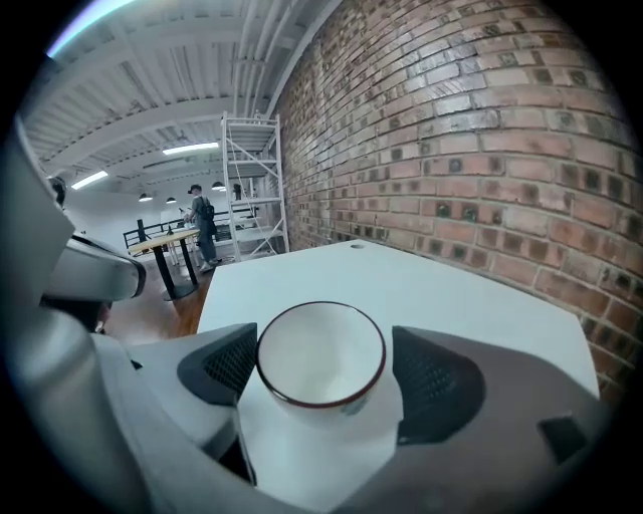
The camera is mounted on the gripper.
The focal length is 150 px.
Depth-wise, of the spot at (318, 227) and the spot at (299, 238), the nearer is the spot at (318, 227).
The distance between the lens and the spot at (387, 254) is 0.503 meters.
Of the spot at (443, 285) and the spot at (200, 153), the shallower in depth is the spot at (443, 285).
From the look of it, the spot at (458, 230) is 0.339 meters from the camera.
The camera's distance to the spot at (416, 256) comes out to 0.466 meters.
